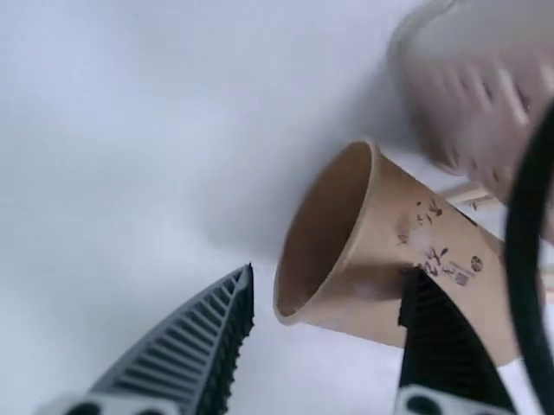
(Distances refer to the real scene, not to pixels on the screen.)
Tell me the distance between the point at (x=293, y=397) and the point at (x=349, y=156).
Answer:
That's roughly 142 millimeters.
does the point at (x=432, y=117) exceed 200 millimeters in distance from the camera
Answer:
No
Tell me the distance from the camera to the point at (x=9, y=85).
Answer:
171 millimeters.
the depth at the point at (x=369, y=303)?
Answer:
Roughly 124 millimeters from the viewpoint.
